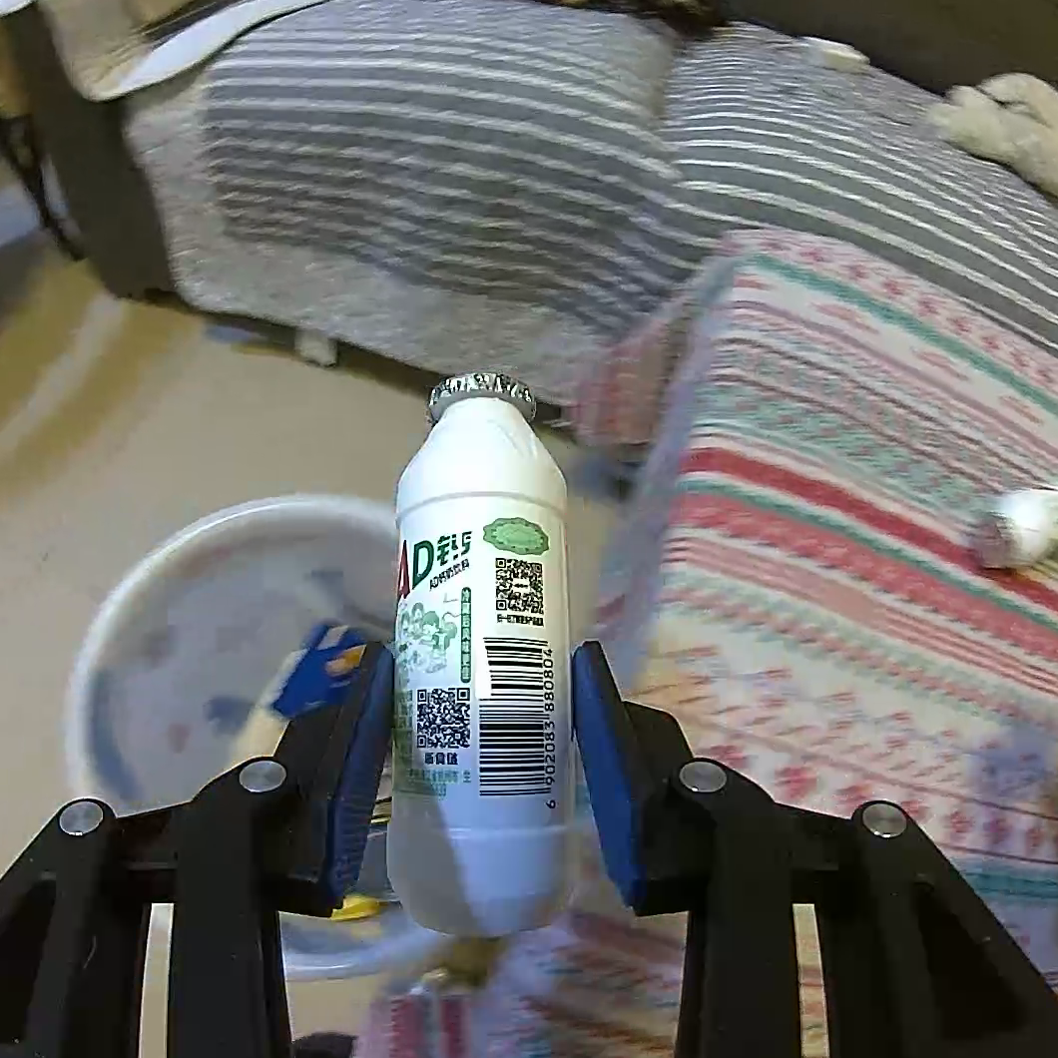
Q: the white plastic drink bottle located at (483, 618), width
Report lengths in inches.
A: 1.3 in
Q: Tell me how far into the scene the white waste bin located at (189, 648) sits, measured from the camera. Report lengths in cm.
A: 26.8 cm
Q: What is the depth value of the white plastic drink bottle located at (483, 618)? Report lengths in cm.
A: 11.0 cm
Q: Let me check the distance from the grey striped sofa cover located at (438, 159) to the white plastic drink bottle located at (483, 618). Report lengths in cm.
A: 43.5 cm
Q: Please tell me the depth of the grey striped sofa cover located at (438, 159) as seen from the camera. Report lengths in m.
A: 0.428 m
